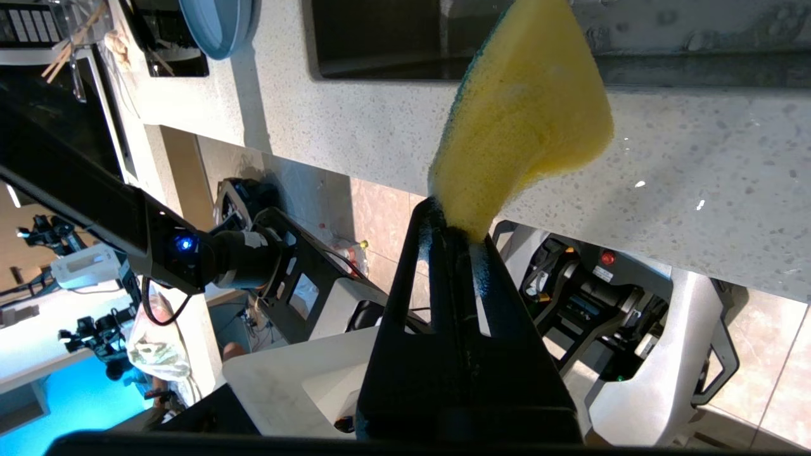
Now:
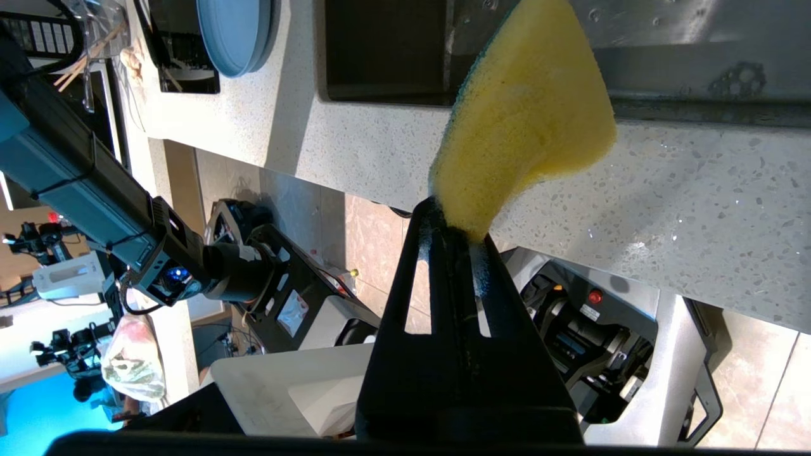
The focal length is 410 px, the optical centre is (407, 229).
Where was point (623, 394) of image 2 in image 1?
[638, 351]
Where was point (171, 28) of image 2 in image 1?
[154, 6]
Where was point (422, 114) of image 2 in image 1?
[420, 90]
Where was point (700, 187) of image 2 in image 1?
[725, 160]
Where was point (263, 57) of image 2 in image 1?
[249, 35]
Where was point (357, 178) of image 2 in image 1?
[356, 160]
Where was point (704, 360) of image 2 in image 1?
[720, 315]
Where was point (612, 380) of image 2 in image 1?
[627, 337]
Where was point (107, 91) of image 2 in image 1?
[97, 78]
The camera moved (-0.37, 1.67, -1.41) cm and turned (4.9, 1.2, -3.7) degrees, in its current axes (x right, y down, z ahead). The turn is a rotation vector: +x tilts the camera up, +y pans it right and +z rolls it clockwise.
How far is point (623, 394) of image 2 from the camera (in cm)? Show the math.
In image 1: (638, 351)
Lens distortion: small
Without the rotation = (638, 351) rotated by (-4.9, -1.2, 3.7) degrees = (624, 403)
Parallax in y = 403 − 394 = 9 px, too small to triangulate
Depth by eye ≈ 97.7 cm
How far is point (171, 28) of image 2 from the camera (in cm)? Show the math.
In image 1: (154, 6)
Lens distortion: small
Without the rotation = (154, 6) rotated by (-4.9, -1.2, 3.7) degrees = (167, 32)
Parallax in x = 167 − 171 = -4 px, too small to triangulate
Depth by eye ≈ 118.2 cm
